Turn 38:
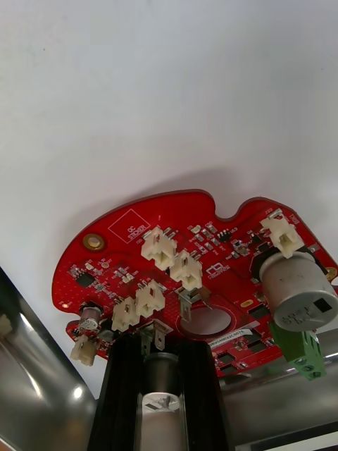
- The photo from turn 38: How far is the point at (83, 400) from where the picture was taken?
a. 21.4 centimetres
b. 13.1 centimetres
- b
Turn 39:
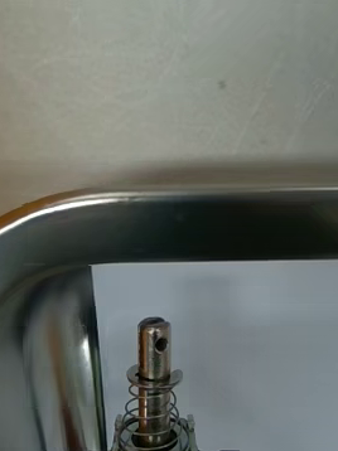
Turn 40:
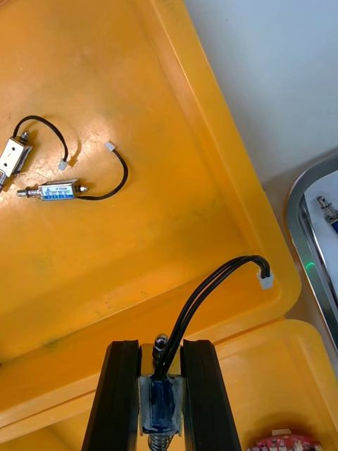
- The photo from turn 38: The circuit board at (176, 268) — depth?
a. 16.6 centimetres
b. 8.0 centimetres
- b
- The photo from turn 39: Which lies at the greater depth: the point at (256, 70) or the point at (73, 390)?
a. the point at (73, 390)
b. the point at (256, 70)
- a
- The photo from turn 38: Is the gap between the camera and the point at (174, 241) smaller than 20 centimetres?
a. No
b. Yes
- b
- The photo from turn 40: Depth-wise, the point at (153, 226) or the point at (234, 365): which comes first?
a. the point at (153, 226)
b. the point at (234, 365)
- a
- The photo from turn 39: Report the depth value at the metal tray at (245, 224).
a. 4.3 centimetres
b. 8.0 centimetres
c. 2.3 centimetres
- b
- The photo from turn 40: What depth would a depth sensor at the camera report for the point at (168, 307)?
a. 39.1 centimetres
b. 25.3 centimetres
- b
